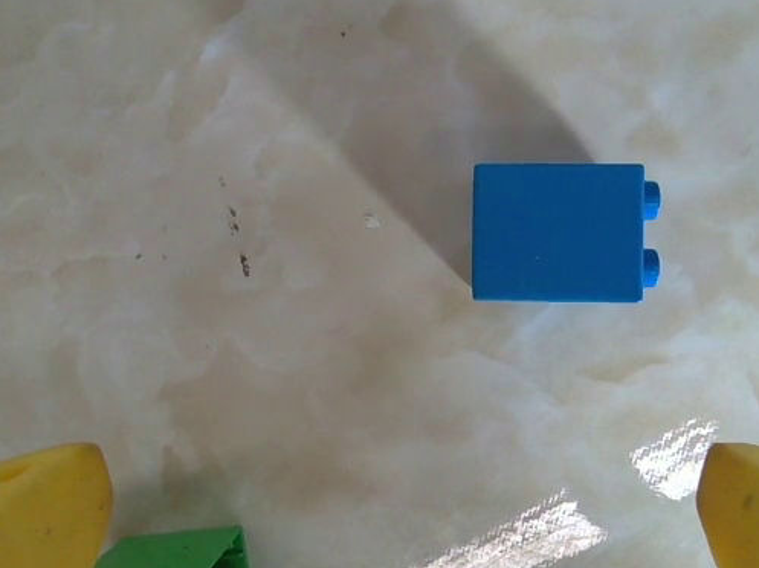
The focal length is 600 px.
<question>Which edge of the photo, right or left, is the blue lego @ [555, 234] nearer to?</question>
<answer>Right</answer>
<question>Where should a highlight box go to cover the blue lego @ [555, 234], right or left?</question>
<answer>Right</answer>
